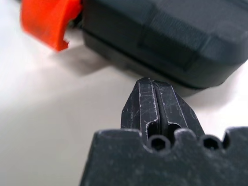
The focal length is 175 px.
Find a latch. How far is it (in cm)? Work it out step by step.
Location: (46, 14)
Edges: (21, 2), (70, 20)
Size in the image = √((70 − 21)² + (20 − 2)²) = 52 px
Physical size ≈ 3.0 cm
Depth = focal length × physical size / size in the image = 175 × 3.0 / 52 = 10.1 cm
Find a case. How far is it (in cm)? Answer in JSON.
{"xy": [176, 23], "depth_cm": 8.5}
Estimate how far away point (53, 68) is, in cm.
12.2
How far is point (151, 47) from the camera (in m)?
0.09
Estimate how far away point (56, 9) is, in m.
0.09
